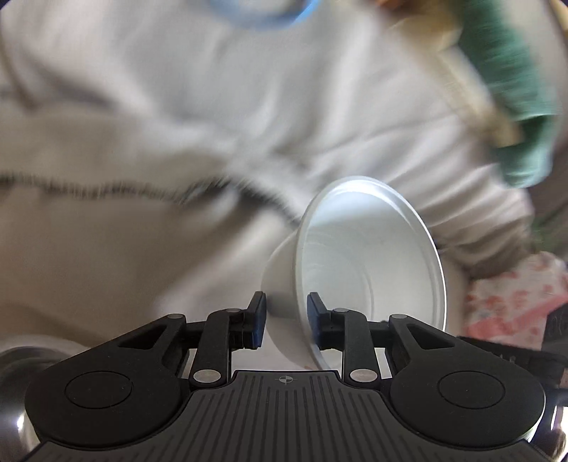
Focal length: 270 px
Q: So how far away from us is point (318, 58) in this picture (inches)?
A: 10 in
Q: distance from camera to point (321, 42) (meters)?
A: 0.25 m
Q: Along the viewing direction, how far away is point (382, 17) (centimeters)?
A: 23 cm
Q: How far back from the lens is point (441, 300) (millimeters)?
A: 173 mm
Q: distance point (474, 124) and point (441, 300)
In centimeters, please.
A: 35 cm
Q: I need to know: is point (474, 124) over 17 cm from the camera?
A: yes
